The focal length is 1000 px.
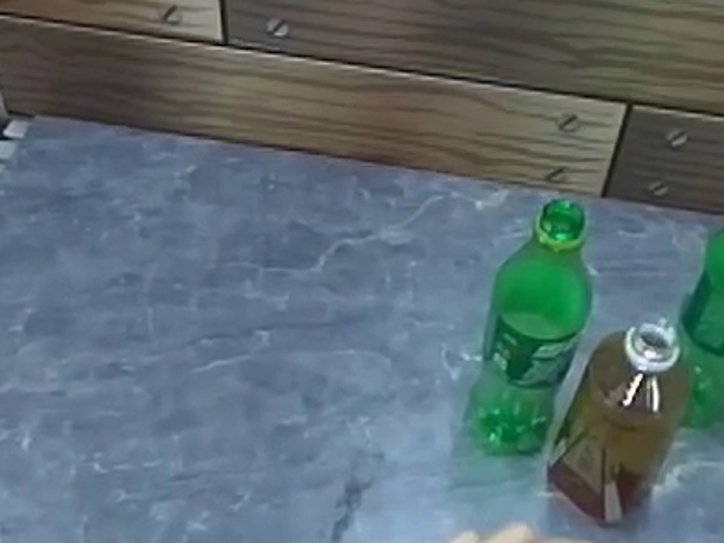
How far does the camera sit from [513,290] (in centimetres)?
63.8

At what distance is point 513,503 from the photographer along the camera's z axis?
732 mm

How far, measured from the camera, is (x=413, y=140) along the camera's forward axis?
906 millimetres

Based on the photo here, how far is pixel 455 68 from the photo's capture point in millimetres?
832

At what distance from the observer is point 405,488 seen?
738 millimetres

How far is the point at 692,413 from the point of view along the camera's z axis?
0.773 m

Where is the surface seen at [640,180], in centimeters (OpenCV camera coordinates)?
(25.4, -8.3, 90.1)

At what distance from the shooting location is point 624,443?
2.147 ft

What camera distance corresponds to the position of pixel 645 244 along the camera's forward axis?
873mm

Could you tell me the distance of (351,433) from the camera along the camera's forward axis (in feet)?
2.501
